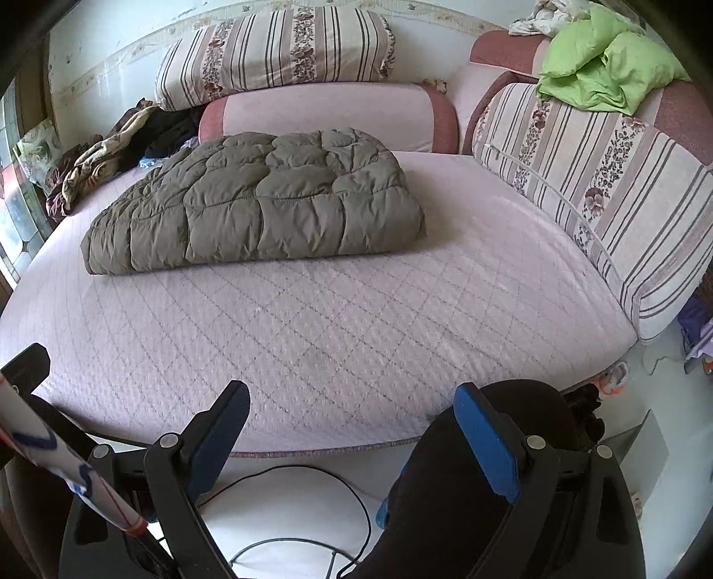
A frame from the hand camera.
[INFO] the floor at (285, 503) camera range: 468 millimeters
